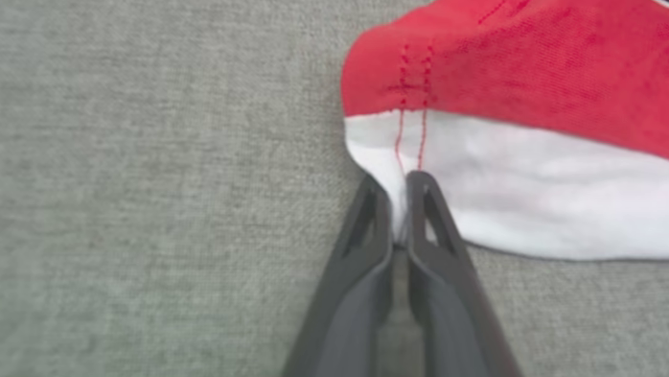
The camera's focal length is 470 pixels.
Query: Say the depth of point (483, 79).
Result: 9.8cm
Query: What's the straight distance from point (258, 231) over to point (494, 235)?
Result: 4.8cm
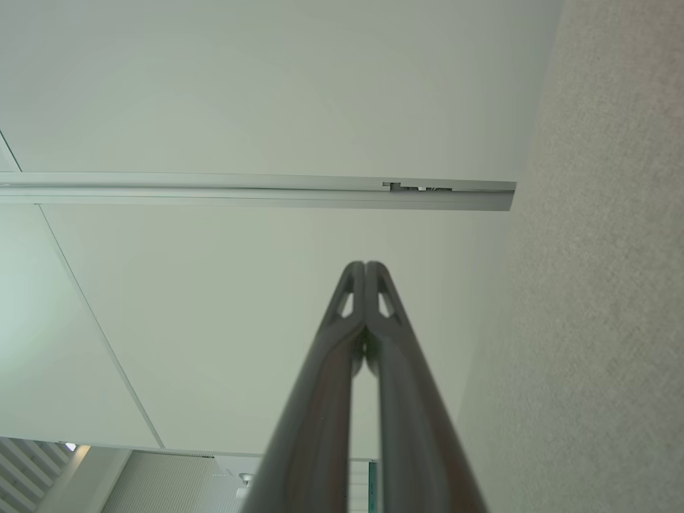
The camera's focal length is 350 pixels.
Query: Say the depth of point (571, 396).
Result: 23.9cm
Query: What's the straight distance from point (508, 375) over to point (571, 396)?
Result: 13.6cm
